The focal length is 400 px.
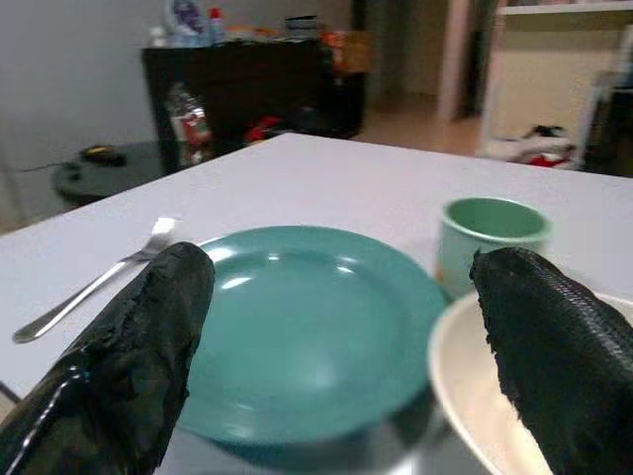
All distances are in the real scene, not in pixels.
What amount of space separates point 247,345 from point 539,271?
215 mm

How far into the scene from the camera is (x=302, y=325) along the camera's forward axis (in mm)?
281

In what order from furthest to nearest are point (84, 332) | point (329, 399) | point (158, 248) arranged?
point (158, 248) → point (329, 399) → point (84, 332)

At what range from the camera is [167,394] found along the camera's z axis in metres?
0.069

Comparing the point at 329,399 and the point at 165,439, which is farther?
the point at 329,399

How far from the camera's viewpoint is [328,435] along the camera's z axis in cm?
19.2

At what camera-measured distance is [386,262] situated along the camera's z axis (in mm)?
309

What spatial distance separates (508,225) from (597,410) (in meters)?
0.268

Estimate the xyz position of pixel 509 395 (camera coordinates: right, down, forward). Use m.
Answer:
(0.041, 0.034, 0.084)

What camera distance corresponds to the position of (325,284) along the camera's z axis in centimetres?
31.4

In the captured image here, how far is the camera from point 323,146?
76.5 centimetres

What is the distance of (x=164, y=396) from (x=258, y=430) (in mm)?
141

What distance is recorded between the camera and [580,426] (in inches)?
2.52

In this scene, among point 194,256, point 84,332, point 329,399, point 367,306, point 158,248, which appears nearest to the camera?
point 84,332

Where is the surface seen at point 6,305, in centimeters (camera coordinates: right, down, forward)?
(-25.1, 5.7, 32.0)

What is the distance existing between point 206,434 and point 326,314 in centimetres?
12.2

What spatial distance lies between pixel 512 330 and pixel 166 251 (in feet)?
0.248

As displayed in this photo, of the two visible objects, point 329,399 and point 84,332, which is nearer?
point 84,332

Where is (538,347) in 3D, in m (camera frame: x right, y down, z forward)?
(0.041, 0.021, 0.073)

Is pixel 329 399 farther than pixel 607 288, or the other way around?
pixel 607 288

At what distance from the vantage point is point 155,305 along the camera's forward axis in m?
0.071

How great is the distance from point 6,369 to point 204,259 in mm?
256

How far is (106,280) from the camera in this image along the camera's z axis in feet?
1.125
